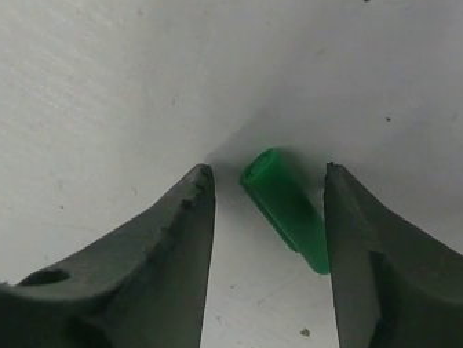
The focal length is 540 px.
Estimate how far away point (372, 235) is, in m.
0.09
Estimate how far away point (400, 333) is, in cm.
6.3
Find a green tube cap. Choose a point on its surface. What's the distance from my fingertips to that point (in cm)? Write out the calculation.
Where the fingertips would meet: at (269, 175), depth ≈ 14.9 cm
Green tube cap: at (268, 180), depth ≈ 14.4 cm
Ahead = object depth − fingertip depth = 14.4 − 14.9 = -0.5 cm
Right of the fingertips ≈ 0.0 cm
Down from the fingertips ≈ 0.1 cm
Straight-line distance = √(ahead² + right² + down²) = √((-0.5)² + 0.0² + 0.1²) = 0.5 cm
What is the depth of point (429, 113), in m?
0.14
